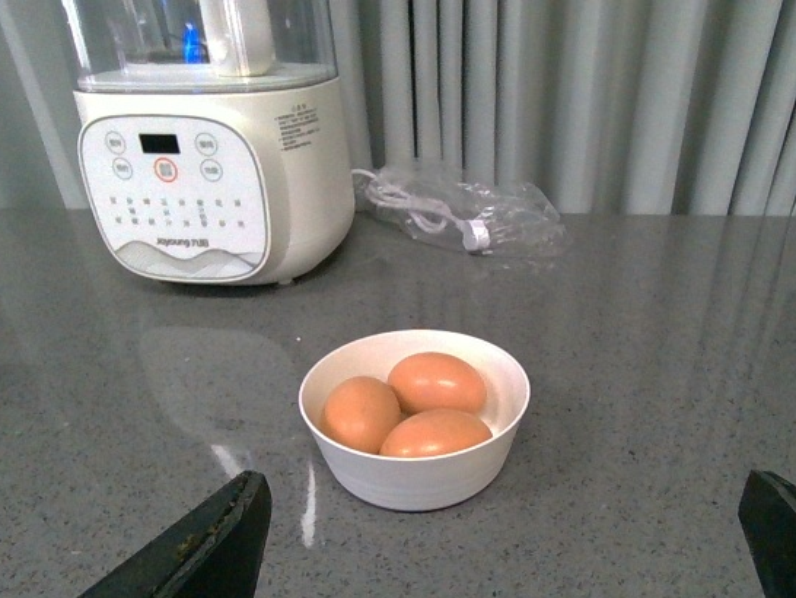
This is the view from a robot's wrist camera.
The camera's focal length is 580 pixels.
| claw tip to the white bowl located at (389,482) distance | 6.8 inches |
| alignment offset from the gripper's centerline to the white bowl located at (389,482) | left 1.4 inches / down 4.5 inches |
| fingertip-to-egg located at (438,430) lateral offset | left 0.5 inches |
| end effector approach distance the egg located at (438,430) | 5.8 inches |
